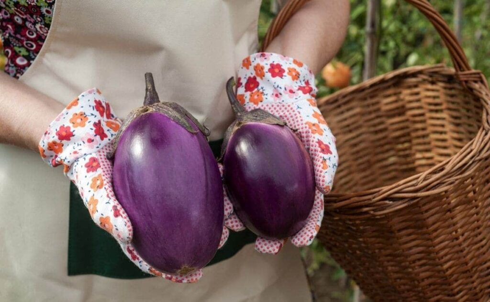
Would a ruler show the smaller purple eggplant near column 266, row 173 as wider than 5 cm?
Yes.

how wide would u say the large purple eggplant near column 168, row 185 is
10.8 cm.

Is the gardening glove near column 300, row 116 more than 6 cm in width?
Yes.

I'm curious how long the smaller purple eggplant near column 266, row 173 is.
18.6 cm.

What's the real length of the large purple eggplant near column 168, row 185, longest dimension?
21.2 cm.

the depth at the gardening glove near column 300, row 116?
98.6 cm.

